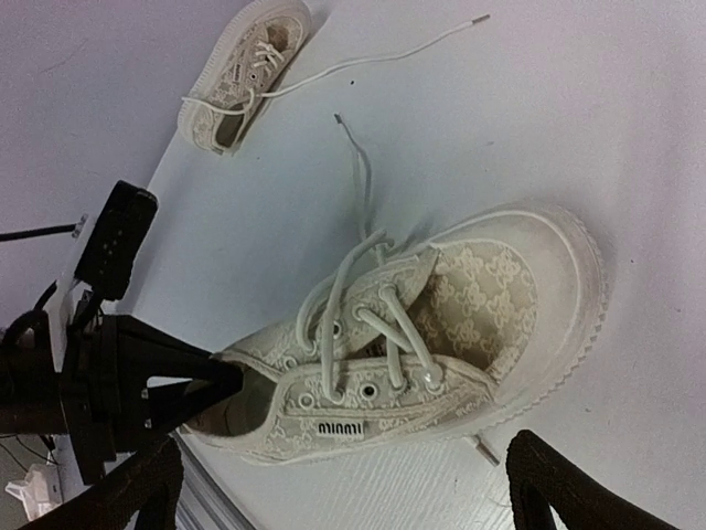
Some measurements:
What's the camera depth reading for the shoe near (463, 320) in inches?
Approx. 6.8 in.
Which is farther out, the spot at pixel (431, 35) or the spot at pixel (343, 356)?
The spot at pixel (431, 35).
Estimate the distance between the camera and the spot at pixel (484, 311). [inches]
Approx. 6.7 in.
If you measured straight from the shoe near (463, 320) to the spot at pixel (484, 311) with a ruler, what would you get in inches?
Approx. 0.4 in.
is the spot at pixel (225, 40) nearer to camera compared to the spot at pixel (640, 371)
No.
Please compute the straight-line distance between the spot at pixel (222, 316) and the spot at pixel (343, 356). [inches]
Approx. 9.7 in.
